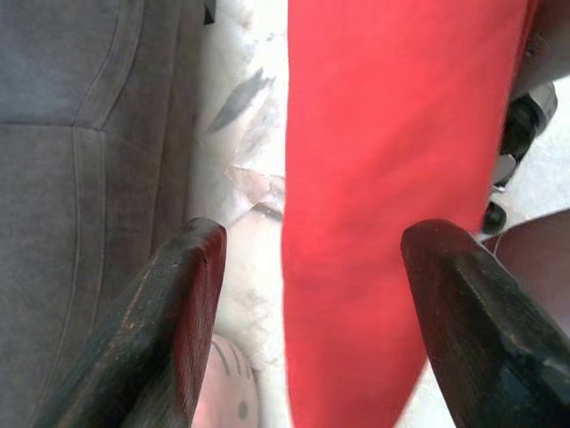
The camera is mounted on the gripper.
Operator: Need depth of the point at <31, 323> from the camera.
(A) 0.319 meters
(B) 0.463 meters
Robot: B
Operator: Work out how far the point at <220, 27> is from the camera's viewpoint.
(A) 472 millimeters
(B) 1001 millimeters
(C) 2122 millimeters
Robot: B
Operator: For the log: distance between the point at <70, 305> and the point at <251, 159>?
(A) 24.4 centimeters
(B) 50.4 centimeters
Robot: B
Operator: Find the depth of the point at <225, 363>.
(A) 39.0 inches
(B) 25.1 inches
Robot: B
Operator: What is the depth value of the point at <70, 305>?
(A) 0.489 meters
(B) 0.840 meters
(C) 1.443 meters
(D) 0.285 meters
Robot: A
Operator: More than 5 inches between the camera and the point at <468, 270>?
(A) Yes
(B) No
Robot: B
